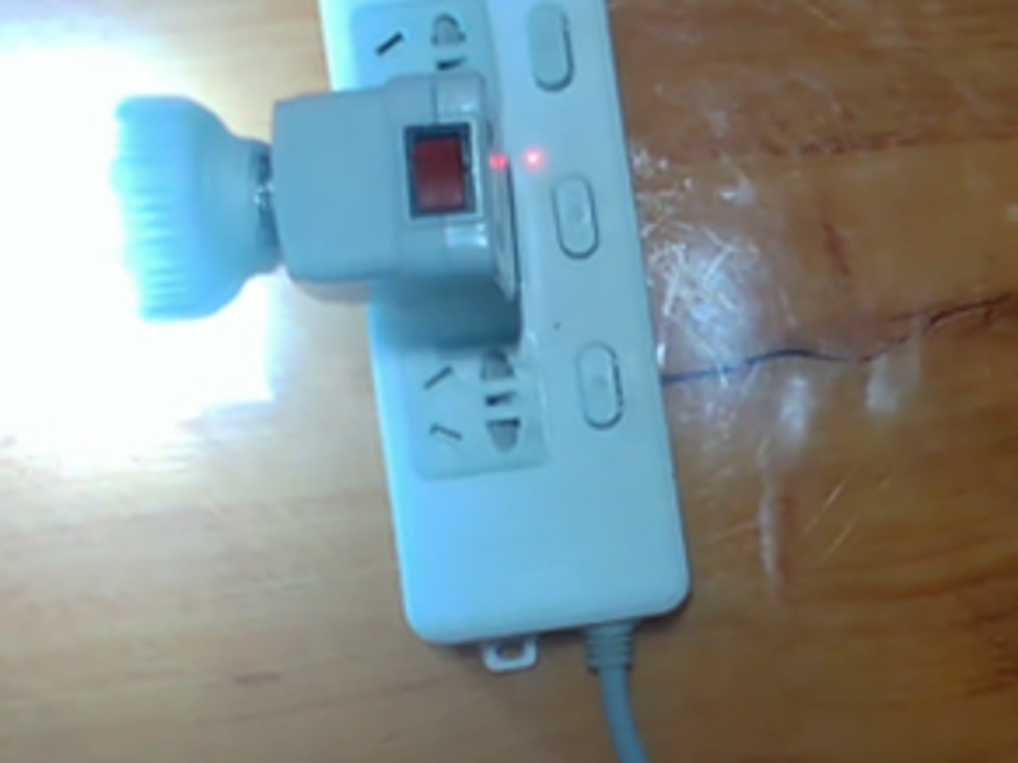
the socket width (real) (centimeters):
3
